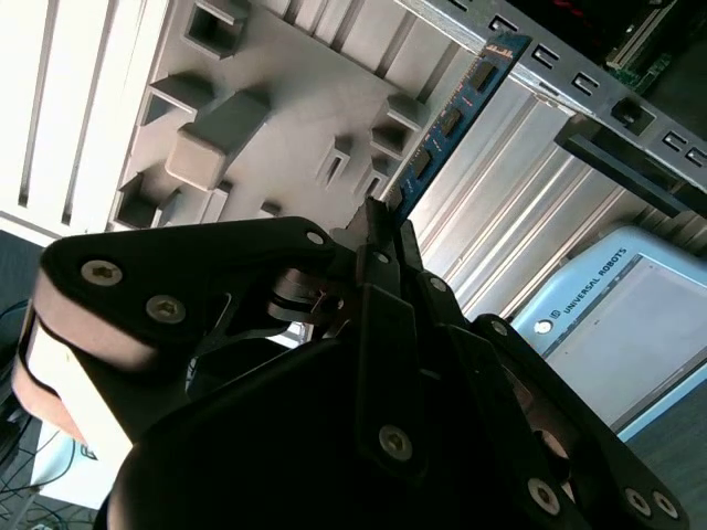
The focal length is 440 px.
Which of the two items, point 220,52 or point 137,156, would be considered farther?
point 137,156

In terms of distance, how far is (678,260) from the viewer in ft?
1.283

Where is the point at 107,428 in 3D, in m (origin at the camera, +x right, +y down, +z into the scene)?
(-0.039, 0.027, 0.069)

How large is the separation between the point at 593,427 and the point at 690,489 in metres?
2.840

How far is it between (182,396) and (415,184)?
0.357ft

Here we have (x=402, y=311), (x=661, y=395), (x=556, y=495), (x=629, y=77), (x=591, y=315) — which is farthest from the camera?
(x=661, y=395)

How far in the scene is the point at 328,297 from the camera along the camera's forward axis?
115 mm

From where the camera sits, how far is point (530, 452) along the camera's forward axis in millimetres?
77

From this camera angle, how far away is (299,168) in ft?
1.248

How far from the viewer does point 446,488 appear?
7.0 centimetres

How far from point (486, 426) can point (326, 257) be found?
5.8 cm

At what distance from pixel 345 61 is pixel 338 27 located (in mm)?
24

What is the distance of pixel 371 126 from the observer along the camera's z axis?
0.354 metres

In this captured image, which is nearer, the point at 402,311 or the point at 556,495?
the point at 556,495

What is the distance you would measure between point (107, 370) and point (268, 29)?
317 mm

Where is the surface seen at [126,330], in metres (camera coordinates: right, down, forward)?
(-0.036, 0.011, 0.069)

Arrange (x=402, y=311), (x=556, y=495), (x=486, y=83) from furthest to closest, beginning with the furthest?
(x=486, y=83), (x=402, y=311), (x=556, y=495)

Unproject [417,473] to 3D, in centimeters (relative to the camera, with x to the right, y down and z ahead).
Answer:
(1.0, 3.1, 6.4)

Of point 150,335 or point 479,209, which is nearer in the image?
point 150,335

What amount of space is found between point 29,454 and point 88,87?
2.109 metres

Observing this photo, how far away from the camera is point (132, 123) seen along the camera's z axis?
36.7cm

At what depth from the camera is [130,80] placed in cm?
34.8

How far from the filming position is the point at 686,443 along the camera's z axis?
1.965 metres
